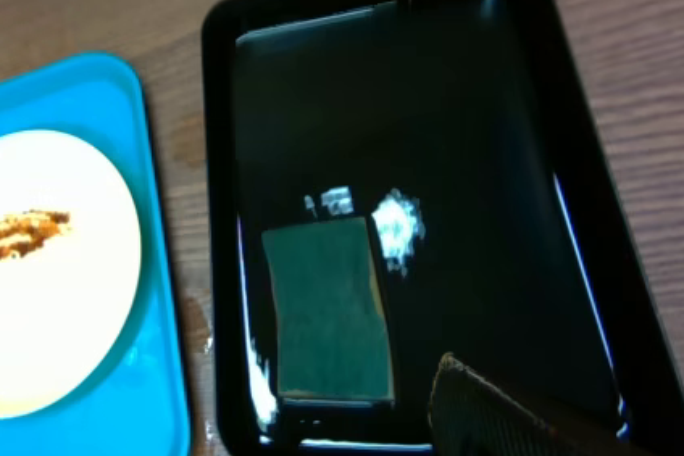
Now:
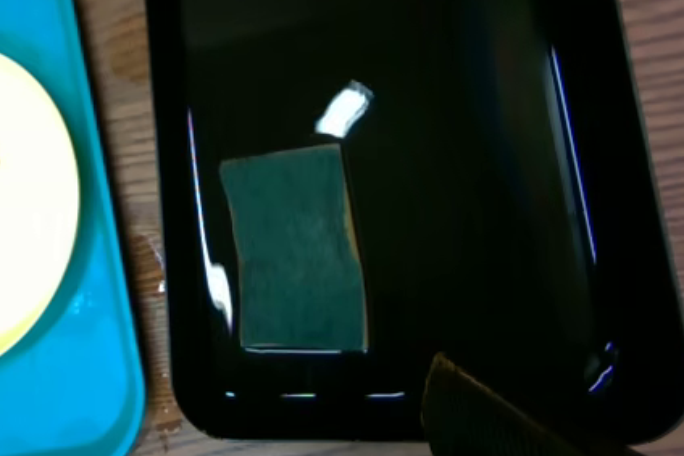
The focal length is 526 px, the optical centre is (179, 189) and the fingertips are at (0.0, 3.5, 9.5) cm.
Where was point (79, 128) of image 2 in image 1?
[144, 204]
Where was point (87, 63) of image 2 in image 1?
[153, 151]
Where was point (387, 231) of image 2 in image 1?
[409, 293]
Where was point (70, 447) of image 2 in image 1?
out of view
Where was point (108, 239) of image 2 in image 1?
[164, 300]
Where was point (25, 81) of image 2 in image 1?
[100, 161]
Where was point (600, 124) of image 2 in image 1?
[591, 207]
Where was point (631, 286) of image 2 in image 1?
[634, 348]
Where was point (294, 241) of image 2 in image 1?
[325, 299]
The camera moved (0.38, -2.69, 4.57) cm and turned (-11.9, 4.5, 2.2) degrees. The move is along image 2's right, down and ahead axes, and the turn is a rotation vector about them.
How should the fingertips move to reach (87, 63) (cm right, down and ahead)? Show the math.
Same point in image 1: (153, 151)
Lens distortion: small
Without the rotation = (153, 151) rotated by (11.9, -4.5, -2.2) degrees = (106, 39)
Shift in y = 39 - 63 = -24 px
Pixels from centre = 39 - 189 = -150 px
Depth = (focal length * move down - pixels from centre * move ahead) / shift = (526 * (-2.69) - (-150) * 4.57) / (-24) = (-1414.94 - (-685.5)) / (-24) = -729.44 / (-24) = 30.4 cm
Right of the camera = (x - centre x) * depth / focal length = (87 - 179) * 30.4 / 526 = -5.3 cm
Down from the camera = (y - centre y) * depth / focal length = (63 - 189) * 30.4 / 526 = -7.3 cm
Offset = (right, down, depth) - fingertips = (-5.3, -7.3, 30.4) - (0.0, 3.5, 9.5) = (-5.3, -10.8, 20.9) cm
Between the fingers? no
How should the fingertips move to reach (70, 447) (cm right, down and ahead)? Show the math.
Same point in image 1: out of view, so can't triangulate
Depth by eye ~ 27.2 cm
Right of the camera ~ -5.7 cm
Down from the camera ~ 13.5 cm
Offset = (right, down, depth) - fingertips = (-5.7, 13.5, 27.2) - (0.0, 3.5, 9.5) = (-5.7, 10.0, 17.7) cm
Between the fingers? no
